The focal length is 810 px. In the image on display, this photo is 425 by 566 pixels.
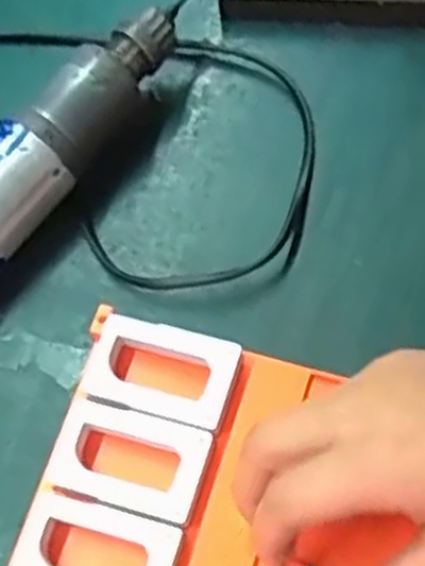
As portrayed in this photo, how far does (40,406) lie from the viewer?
35.6 cm

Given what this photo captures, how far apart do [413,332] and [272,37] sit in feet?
0.571

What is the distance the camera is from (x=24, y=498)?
1.102ft

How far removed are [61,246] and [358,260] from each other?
0.457 feet

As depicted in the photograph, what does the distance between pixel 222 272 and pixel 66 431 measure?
0.103 metres

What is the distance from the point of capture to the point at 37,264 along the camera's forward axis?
39.1 cm

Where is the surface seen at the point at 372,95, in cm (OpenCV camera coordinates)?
(7.9, -9.0, 41.3)

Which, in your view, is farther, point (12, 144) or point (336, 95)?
point (336, 95)

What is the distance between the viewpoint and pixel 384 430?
0.827ft

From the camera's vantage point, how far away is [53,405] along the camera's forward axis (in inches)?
13.99

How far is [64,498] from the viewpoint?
31.8 cm

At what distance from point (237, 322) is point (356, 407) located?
0.110 m

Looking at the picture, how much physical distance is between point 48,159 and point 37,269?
52 mm

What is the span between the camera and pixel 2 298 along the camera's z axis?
1.263ft

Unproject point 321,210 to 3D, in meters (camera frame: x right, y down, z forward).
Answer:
(0.052, -0.033, 0.389)

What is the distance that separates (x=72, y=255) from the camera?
39.0cm

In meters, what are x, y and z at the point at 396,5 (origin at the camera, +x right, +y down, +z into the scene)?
(0.092, -0.135, 0.424)

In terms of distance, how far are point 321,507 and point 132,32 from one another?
0.791ft

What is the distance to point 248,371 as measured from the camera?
1.140 ft
